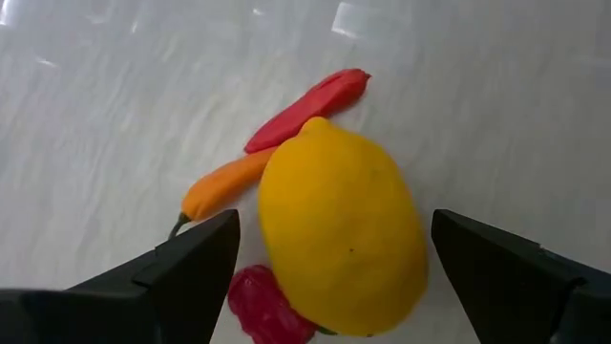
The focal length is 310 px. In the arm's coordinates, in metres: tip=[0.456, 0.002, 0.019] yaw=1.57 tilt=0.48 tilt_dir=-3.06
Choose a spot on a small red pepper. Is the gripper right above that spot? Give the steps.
Small red pepper: at (336, 94)
Spot straight below the gripper: (336, 228)
Error right in the image ≈ 0.001 m
Error up in the image ≈ 0.050 m
Image right, in the arm's axes = (cos(yaw), sin(yaw)) = (cos(1.57), sin(1.57)) = (0.001, 1.000)
Image up, in the arm's axes = (-sin(yaw), cos(yaw)) = (-1.000, 0.001)
Move = error right · image right + error up · image up = 0.001 · (0.001, 1.000) + 0.050 · (-1.000, 0.001) = (-0.050, 0.001) m
Target = tip + move = (0.456, 0.002) + (-0.050, 0.001) = (0.406, 0.003) m
Distance to move = √((-0.050)² + 0.001²) = 0.050 m
Lined up (within 0.02 m)? 0.050 ≥ 0.02, so no
